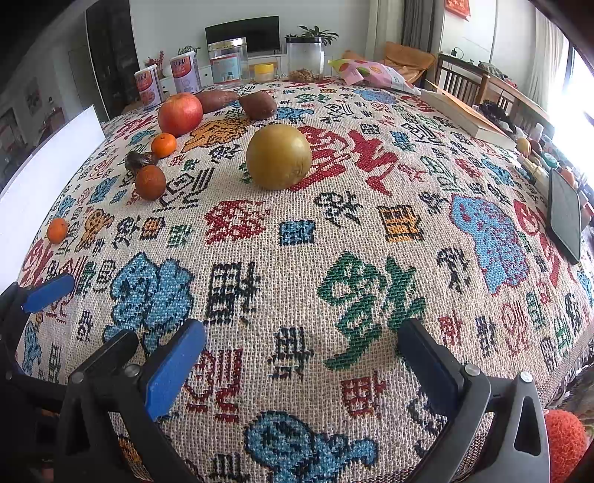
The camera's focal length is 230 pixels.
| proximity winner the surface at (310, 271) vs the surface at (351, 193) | The surface at (310, 271). |
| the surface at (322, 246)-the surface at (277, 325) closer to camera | The surface at (277, 325). |
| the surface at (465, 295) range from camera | 0.114 m. |
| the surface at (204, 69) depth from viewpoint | 0.431 m. |
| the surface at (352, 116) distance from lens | 0.267 m. |
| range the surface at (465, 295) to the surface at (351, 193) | 0.111 m. |
